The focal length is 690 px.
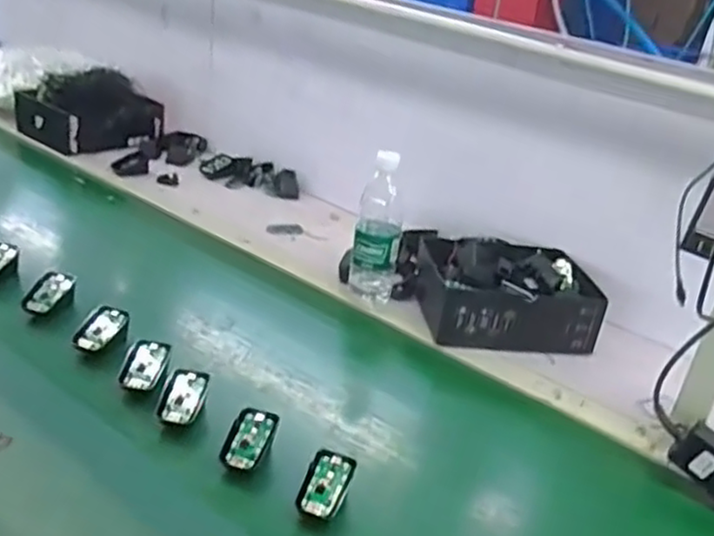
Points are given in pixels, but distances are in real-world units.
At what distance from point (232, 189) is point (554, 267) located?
2.212 feet

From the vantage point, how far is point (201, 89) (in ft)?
5.080

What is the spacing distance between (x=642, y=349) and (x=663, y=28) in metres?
0.615

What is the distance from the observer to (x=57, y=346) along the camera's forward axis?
0.875 m

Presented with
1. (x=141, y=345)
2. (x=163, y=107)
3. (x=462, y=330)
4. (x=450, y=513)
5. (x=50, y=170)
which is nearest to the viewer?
(x=141, y=345)

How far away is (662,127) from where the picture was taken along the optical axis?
1.101 metres

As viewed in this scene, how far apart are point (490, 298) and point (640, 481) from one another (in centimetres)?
34.3

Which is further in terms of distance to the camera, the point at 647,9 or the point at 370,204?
the point at 647,9

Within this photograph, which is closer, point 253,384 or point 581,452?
point 253,384

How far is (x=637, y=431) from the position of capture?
824 mm

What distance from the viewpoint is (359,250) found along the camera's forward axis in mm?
997

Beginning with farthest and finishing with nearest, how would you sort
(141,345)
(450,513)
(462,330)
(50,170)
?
(50,170) > (450,513) > (462,330) > (141,345)

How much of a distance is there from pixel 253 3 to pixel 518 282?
0.856m

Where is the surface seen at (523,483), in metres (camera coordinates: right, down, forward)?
(0.265, 0.341, 1.068)

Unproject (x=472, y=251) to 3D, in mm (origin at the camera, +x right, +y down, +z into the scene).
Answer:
(170, -23, 1000)

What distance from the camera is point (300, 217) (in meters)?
1.327

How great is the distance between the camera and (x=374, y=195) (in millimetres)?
977

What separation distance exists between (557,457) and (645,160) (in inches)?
20.37

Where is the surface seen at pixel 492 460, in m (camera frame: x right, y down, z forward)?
(0.222, 0.314, 1.103)

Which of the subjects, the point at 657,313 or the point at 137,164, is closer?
the point at 657,313

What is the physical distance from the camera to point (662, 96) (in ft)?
3.507

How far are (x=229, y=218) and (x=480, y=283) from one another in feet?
1.647

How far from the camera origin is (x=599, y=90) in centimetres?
115.1
